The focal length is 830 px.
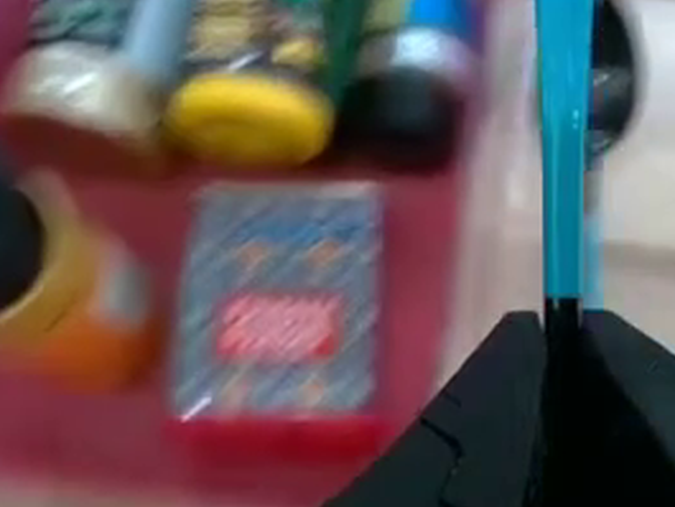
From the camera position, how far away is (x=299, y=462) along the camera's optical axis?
0.943ft

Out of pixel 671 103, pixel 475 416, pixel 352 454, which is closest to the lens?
pixel 475 416

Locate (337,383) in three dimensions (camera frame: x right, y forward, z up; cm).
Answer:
(0.1, 26.3, -4.0)

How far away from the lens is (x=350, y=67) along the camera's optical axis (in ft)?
1.014

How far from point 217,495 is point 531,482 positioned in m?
0.250

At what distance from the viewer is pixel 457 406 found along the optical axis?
0.077m

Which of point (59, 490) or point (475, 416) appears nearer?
point (475, 416)

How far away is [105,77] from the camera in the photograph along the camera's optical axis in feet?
0.976

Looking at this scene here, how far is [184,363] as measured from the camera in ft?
0.894

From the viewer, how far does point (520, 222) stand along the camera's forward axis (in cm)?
31.9

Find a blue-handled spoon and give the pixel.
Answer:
[559, 19]

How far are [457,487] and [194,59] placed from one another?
0.776 feet

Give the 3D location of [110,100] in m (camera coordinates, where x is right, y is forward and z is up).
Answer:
(-0.074, 0.296, 0.052)

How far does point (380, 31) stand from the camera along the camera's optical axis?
12.12 inches

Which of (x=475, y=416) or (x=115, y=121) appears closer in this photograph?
(x=475, y=416)

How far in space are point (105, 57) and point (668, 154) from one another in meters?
0.215

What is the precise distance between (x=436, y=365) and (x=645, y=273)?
0.091 meters

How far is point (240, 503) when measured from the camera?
0.296m
